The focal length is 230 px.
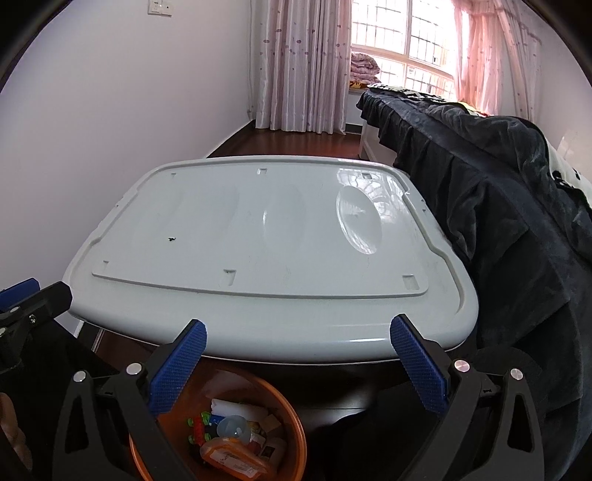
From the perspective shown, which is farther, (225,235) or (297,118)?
(297,118)

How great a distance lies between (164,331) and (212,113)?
4.601ft

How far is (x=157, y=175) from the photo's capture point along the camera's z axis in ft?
1.532

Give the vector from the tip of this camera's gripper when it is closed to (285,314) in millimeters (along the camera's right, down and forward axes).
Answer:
(-15, 24, 103)

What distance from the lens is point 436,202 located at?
0.398 meters

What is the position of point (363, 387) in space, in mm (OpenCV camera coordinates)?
(158, 319, 471)

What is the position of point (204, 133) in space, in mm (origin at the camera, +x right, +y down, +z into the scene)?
(-554, -720, 1111)

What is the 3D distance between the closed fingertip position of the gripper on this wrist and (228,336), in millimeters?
115

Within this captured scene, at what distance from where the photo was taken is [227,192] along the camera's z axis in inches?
15.91

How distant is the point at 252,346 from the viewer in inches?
8.08

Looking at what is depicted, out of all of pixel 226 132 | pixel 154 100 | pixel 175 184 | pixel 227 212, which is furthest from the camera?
pixel 226 132

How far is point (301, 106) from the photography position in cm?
165.7

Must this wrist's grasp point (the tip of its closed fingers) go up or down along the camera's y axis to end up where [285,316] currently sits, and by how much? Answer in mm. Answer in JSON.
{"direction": "down", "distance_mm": 26}

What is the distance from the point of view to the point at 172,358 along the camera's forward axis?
7.2 cm

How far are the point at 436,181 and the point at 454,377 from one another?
1.539ft

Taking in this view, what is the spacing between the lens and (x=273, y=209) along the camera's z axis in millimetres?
365

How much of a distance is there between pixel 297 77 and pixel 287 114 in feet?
1.199

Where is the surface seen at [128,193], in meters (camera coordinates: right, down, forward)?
(-0.397, -0.145, 0.404)

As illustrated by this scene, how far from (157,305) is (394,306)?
277 millimetres

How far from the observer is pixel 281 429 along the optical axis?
35.0 cm

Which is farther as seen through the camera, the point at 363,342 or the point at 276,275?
the point at 276,275

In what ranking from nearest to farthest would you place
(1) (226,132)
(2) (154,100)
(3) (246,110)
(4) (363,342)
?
(4) (363,342), (2) (154,100), (1) (226,132), (3) (246,110)

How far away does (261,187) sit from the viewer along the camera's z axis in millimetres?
415

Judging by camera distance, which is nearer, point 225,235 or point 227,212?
point 225,235

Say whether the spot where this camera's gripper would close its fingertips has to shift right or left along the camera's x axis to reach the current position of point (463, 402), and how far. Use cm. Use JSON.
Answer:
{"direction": "right", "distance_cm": 4.7}

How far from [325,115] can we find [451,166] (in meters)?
1.748

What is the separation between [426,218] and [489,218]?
12.3 cm
